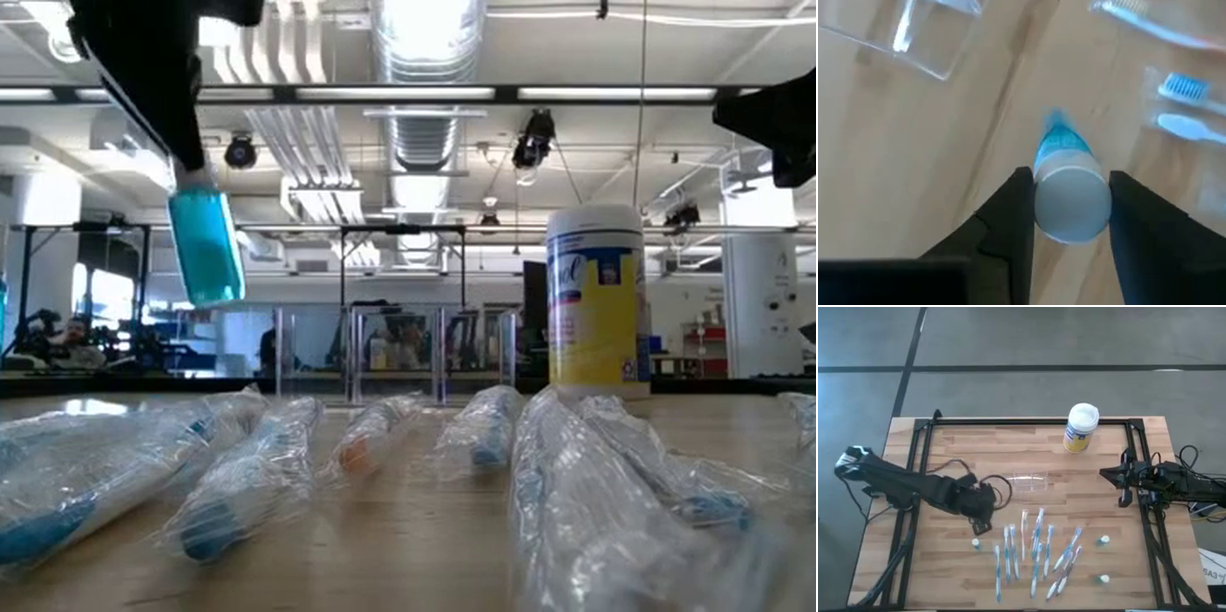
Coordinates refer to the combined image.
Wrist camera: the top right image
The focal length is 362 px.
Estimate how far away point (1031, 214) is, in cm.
9.0
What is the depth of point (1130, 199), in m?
0.085
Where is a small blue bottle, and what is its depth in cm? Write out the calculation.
Position in the image: (1072, 203)
Opposite edges: (1033, 178), (1103, 176)
Span in pixels = √((1103 - 1033)² + (178 - 176)²) = 70 px
Real span ≈ 1.9 cm
Depth = focal length · real span / span in pixels = 362 · 1.9 / 70 = 9.8 cm
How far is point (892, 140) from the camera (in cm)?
26.9
